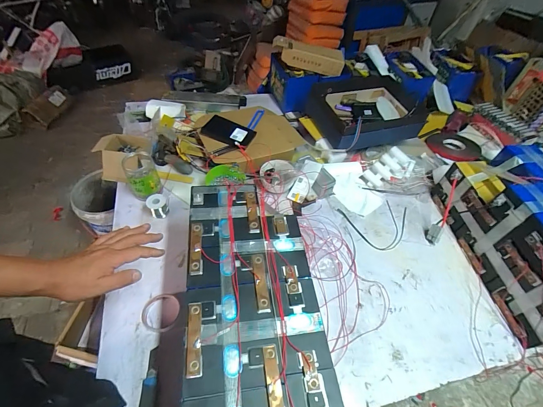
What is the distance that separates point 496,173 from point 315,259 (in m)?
0.537

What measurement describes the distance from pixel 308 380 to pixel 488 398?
129.9 cm

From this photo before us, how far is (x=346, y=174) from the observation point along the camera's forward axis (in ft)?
3.118

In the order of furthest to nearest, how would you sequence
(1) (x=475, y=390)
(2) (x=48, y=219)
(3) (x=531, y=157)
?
(2) (x=48, y=219) → (1) (x=475, y=390) → (3) (x=531, y=157)

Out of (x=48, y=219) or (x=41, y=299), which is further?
(x=48, y=219)

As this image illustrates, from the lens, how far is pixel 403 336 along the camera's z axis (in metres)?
0.666

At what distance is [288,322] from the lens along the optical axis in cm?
47.7

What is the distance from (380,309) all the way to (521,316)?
31.9 cm

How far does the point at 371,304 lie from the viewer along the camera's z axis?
712 millimetres

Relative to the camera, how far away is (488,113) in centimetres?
114.3

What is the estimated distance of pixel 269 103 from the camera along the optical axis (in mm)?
1227

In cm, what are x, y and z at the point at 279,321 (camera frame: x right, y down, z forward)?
(1.4, 19.7, 47.6)

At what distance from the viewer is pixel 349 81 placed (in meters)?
1.050

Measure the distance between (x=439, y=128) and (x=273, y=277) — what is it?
1.032 m

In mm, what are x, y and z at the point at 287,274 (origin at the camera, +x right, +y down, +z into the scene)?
(30, 132, 526)

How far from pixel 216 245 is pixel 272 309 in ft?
0.534

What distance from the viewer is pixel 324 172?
35.49 inches

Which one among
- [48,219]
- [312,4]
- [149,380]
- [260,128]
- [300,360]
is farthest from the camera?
[312,4]

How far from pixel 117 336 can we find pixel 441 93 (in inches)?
54.80

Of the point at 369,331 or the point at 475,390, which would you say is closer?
the point at 369,331

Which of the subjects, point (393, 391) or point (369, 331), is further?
point (369, 331)

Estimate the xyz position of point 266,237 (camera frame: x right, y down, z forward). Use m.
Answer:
(-0.011, 0.070, 0.578)

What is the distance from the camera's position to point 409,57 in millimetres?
1162
